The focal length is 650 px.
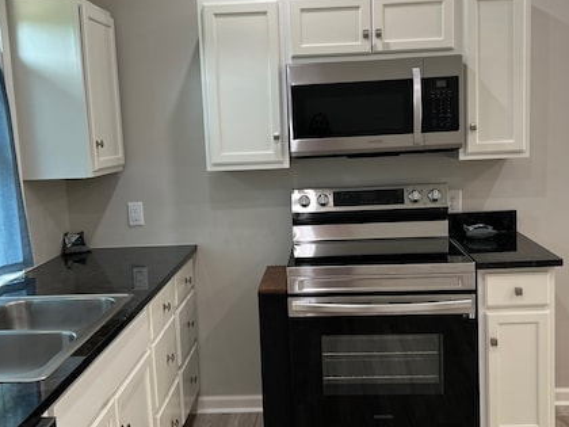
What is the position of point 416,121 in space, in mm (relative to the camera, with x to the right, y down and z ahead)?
(568, -396, 2801)

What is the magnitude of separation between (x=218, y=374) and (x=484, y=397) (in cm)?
139

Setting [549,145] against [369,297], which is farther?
[549,145]

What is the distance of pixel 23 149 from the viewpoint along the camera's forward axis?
2852 millimetres

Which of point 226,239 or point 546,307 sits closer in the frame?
point 546,307

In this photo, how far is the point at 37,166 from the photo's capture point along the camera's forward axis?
286cm

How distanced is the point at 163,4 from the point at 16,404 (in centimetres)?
230

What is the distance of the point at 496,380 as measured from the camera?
2726 mm

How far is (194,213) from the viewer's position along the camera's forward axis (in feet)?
11.0

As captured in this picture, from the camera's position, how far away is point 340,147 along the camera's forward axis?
2831mm

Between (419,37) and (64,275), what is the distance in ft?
6.07

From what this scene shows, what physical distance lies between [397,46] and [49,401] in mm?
2078

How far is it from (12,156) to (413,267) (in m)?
1.74

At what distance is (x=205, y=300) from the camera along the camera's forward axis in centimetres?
341

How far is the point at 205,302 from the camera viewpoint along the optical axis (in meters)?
3.41

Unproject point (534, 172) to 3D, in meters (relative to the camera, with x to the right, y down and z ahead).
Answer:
(1.24, -0.20, 3.23)

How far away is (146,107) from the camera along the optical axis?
3.29 m

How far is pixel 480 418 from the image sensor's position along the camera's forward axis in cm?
275

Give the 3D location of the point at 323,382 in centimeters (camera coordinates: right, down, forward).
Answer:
(16, 72, 274)

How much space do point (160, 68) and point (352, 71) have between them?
1038 mm
